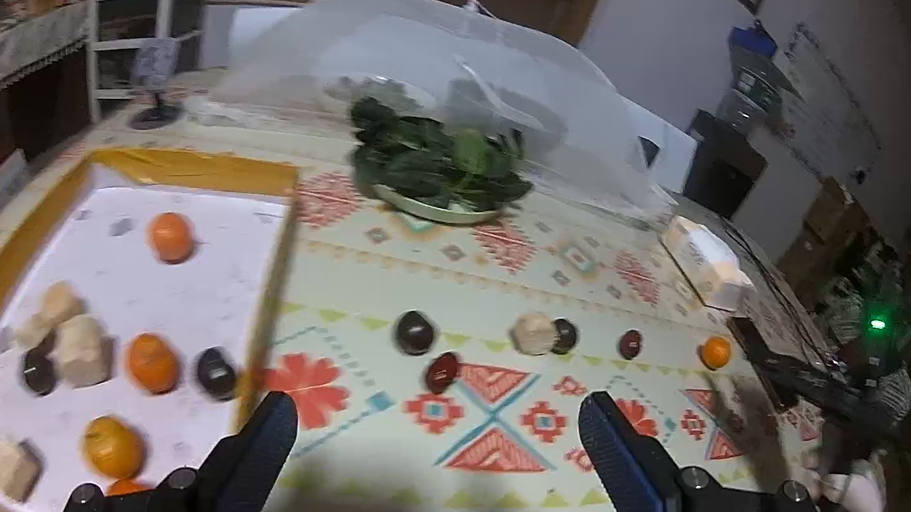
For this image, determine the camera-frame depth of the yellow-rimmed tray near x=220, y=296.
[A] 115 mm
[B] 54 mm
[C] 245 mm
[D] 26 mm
C
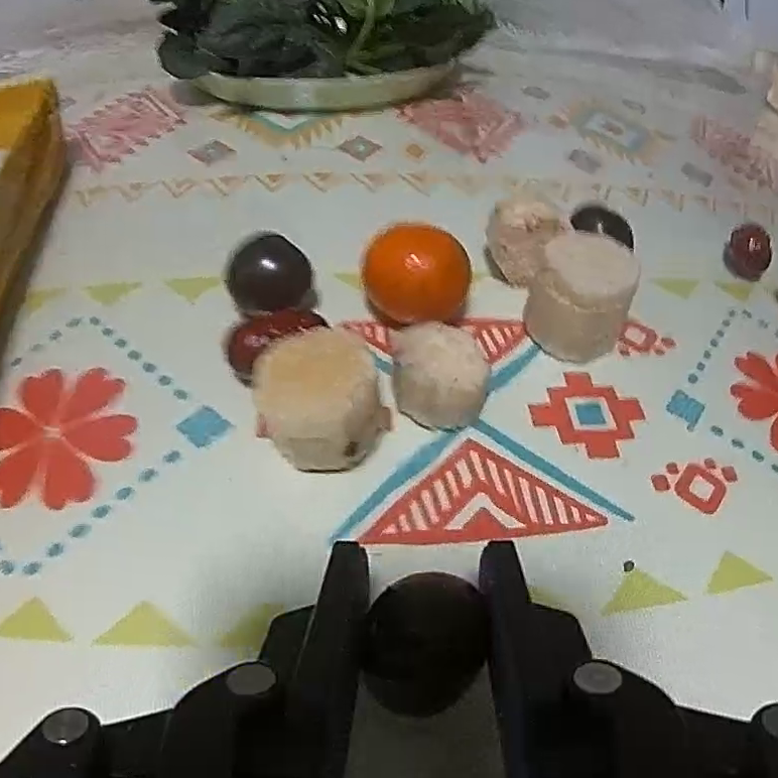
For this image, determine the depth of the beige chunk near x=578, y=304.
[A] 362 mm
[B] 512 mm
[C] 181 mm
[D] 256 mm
C
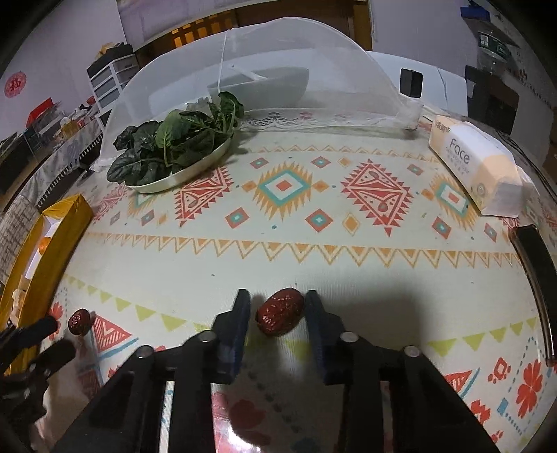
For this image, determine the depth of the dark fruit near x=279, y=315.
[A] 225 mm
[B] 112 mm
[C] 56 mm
B
